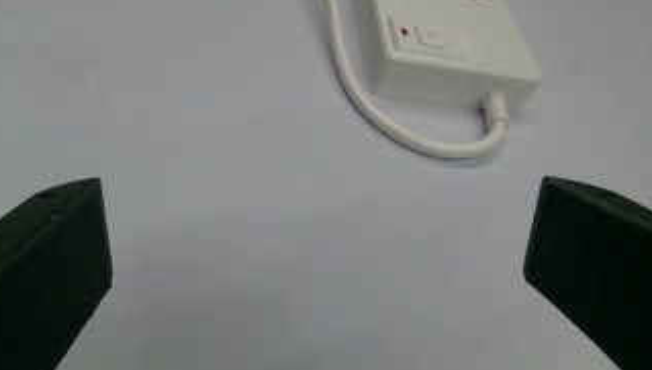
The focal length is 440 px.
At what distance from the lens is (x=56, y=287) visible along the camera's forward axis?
70 mm

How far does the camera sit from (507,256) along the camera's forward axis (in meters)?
0.194

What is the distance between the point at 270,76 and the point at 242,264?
0.348 ft

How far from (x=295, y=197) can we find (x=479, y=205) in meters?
0.085

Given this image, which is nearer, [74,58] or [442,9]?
[74,58]

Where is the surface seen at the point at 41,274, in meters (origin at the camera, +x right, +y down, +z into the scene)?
(-0.045, 0.014, 0.066)

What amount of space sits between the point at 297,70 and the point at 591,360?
181 millimetres

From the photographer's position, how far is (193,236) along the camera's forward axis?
0.537 feet

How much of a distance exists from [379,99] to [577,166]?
0.107 m

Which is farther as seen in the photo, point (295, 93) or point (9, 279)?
point (295, 93)

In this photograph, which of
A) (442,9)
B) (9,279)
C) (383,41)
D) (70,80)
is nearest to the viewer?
(9,279)

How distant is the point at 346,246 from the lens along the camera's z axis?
0.177 metres

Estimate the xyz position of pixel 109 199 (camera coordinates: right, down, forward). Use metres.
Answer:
(-0.084, 0.005, 0.164)

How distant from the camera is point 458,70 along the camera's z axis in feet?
0.740

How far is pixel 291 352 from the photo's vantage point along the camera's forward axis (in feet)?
0.485

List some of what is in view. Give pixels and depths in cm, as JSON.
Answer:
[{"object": "strip", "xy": [442, 15], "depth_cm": 25.0}]

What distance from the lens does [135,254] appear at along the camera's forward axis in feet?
0.505

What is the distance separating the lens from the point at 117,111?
0.189 metres
